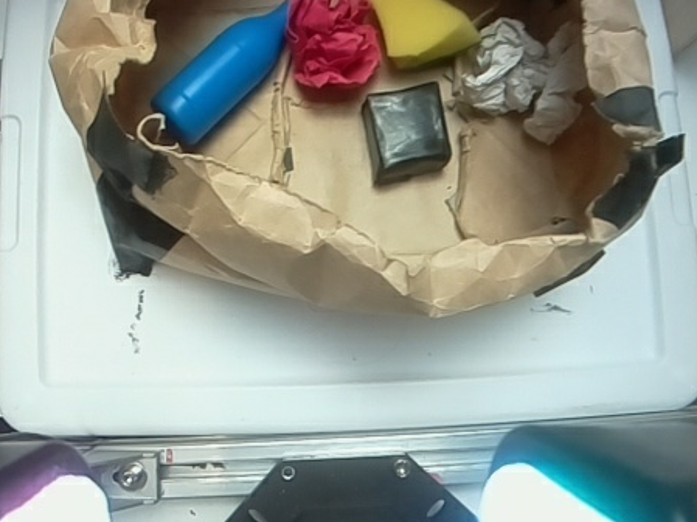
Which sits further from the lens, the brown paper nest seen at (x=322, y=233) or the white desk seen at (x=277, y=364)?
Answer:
the white desk
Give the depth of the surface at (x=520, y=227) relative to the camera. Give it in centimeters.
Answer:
29.7 centimeters
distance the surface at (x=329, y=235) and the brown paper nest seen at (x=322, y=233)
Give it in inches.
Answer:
0.1 inches
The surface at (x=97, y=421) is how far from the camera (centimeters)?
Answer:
26.5 centimeters
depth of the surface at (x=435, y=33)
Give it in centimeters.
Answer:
27.8 centimeters
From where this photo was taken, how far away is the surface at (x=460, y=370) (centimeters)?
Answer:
28.8 centimeters
